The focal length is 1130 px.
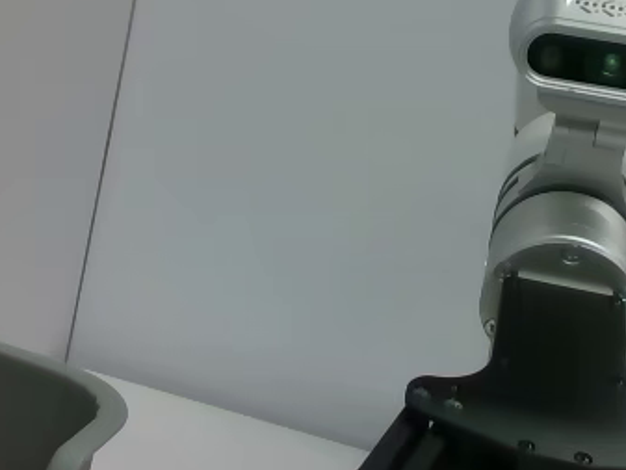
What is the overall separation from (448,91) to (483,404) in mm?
537

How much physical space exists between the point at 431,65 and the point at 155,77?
0.228m

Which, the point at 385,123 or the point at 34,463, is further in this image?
the point at 385,123

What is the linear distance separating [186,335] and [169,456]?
0.157m

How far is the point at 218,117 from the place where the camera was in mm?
923

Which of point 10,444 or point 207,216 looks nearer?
point 10,444

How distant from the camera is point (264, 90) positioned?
35.81 inches

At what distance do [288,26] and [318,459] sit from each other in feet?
1.115

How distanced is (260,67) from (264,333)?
8.64 inches

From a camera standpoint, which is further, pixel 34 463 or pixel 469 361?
pixel 469 361

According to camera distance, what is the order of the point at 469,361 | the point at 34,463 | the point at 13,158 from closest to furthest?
the point at 34,463 → the point at 13,158 → the point at 469,361

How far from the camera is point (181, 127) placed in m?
0.931

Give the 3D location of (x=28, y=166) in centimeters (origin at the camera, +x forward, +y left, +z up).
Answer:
(82.3, 20.6, 5.0)

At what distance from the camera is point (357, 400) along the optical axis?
929 mm

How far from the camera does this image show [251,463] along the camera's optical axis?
0.836 meters

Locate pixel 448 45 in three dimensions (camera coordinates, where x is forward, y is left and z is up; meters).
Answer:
(0.871, -0.105, 0.147)

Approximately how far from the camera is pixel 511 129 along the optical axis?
871mm

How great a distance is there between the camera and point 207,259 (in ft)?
3.101

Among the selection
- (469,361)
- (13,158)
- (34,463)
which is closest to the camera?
(34,463)

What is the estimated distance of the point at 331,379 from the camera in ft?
3.058

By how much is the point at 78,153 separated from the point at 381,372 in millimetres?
301

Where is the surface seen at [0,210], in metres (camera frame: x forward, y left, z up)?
(0.799, 0.219, 0.017)

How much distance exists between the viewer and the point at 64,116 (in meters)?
0.855
